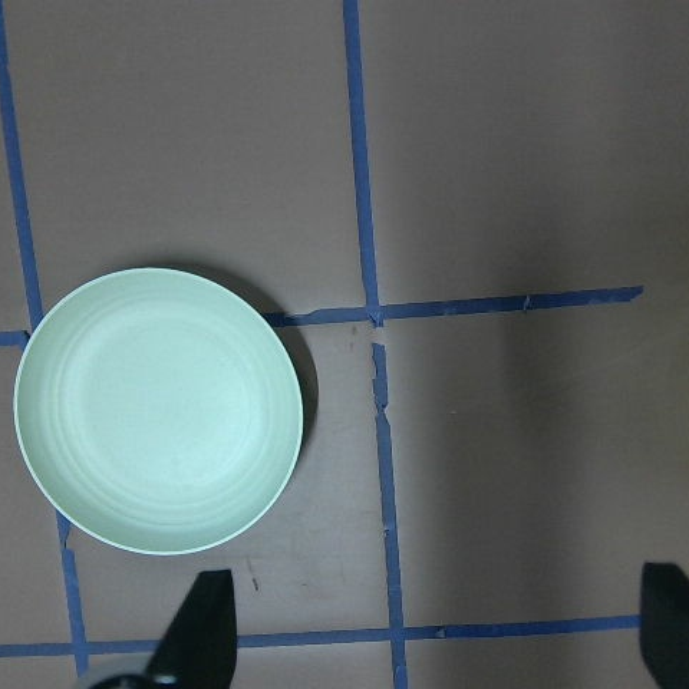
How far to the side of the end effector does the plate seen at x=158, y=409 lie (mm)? 172 left
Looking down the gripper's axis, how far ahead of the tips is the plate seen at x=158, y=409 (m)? 0.32
